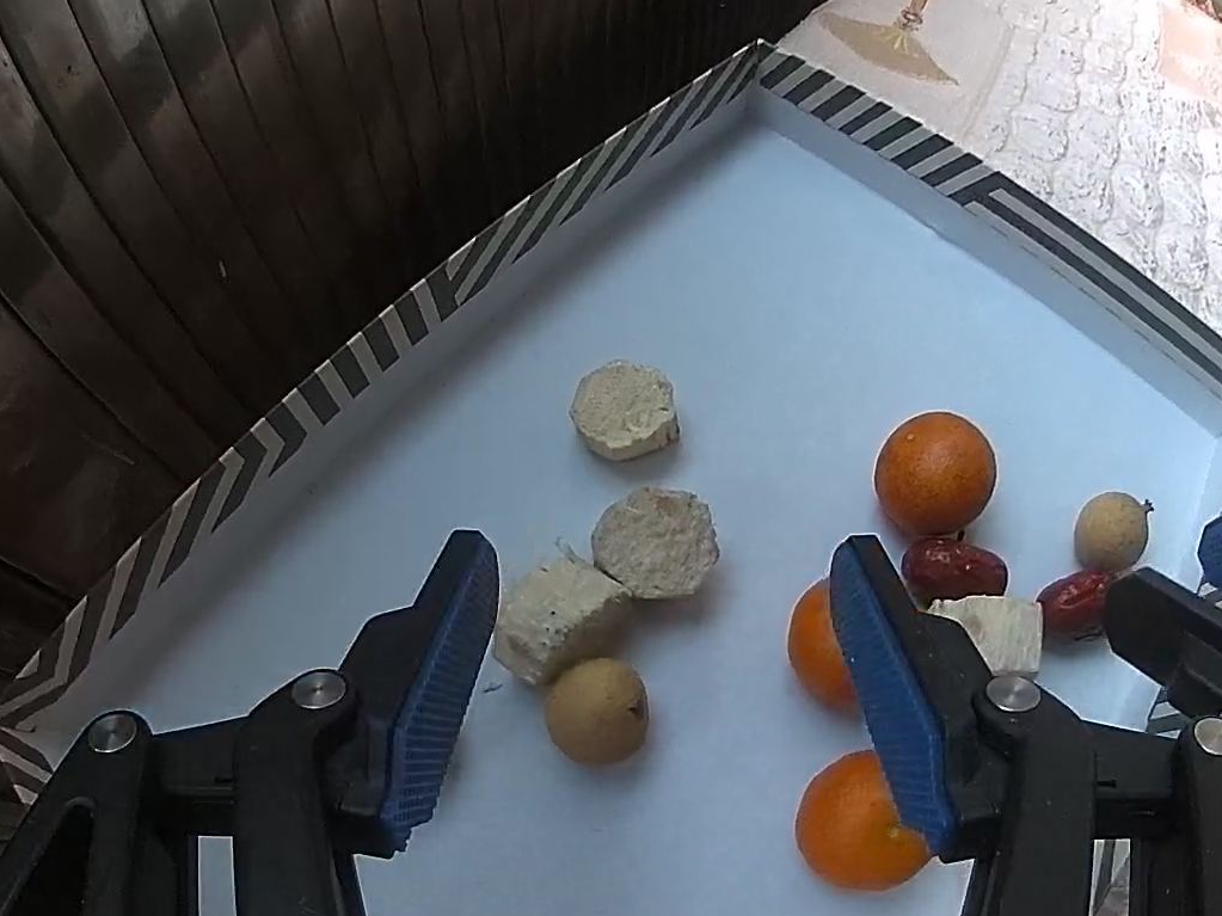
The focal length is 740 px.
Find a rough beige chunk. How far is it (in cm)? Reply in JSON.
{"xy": [654, 542], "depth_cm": 16.9}
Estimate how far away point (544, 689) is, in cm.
16.7
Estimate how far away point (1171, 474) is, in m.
0.20
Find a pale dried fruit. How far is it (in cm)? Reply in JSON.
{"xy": [560, 612], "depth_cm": 15.3}
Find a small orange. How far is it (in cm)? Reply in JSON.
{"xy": [852, 832], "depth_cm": 13.1}
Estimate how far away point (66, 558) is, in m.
0.21
